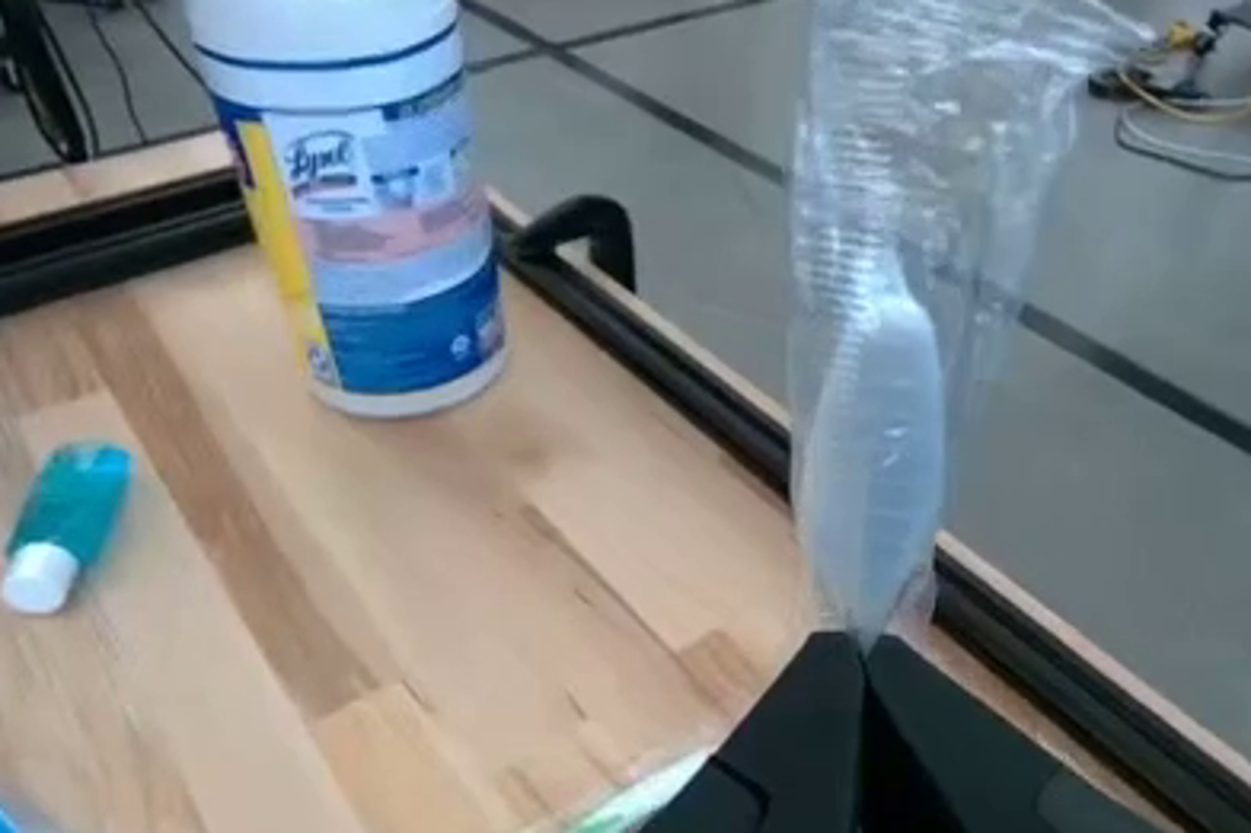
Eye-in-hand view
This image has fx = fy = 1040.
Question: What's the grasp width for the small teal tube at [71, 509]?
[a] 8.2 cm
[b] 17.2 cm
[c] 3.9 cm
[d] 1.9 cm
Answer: c

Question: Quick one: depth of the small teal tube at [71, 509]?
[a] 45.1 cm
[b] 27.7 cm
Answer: a

